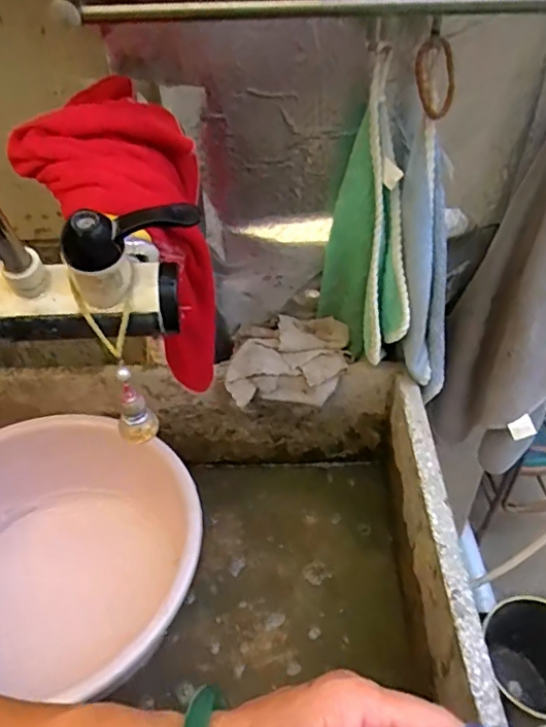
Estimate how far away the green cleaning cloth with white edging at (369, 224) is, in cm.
64.9
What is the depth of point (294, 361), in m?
0.730
